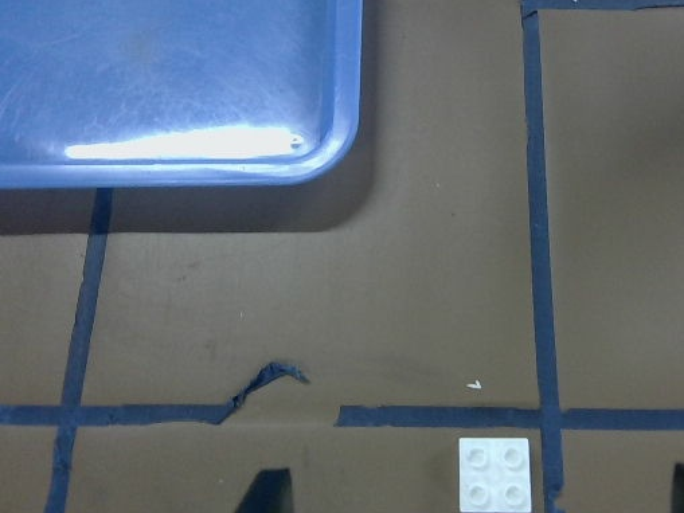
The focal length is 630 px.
Question for the scene: gripper goes 40 cm ahead in its facing direction — is the shallow blue plastic tray at [168, 58] still beyond it? Return JSON.
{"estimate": false}
Relative to the gripper, how far over to the left or right is the shallow blue plastic tray at [168, 58], in cm? Return JSON. Use signs: + is left.
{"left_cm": 16.9}
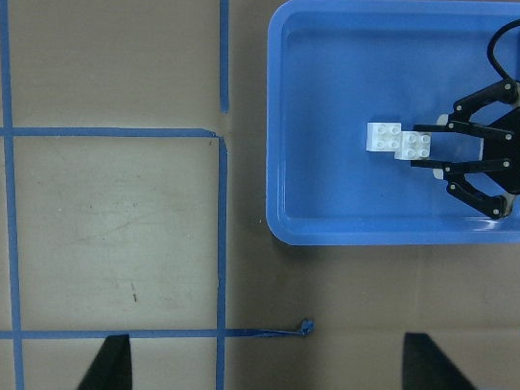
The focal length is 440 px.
Question for the scene: gripper goes 20 cm ahead in its facing direction — is the shallow blue plastic tray at [352, 62] still beyond it? Return JSON.
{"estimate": true}
Relative to the gripper, how far over to the left or right is the shallow blue plastic tray at [352, 62], in cm? Return JSON. Count left as positive.
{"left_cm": -11.8}
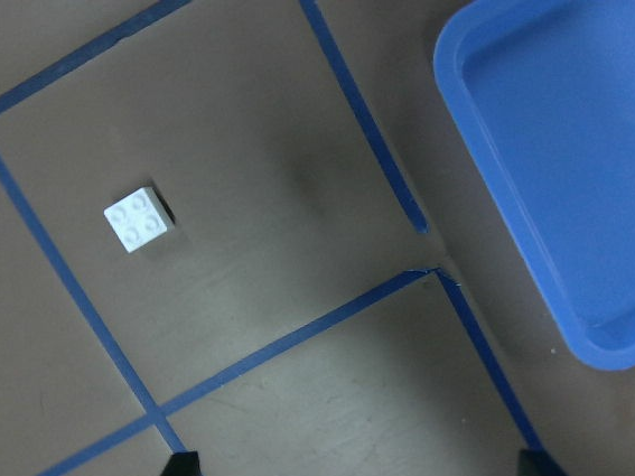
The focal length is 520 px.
Question for the scene: gripper goes 50 cm ahead in its facing direction — is the shallow blue plastic tray at [558, 89] still beyond it? Return JSON.
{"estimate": false}
Relative to the gripper, how far over to the left or right is the shallow blue plastic tray at [558, 89], in cm? Return JSON. Count left as positive.
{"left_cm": -14.8}
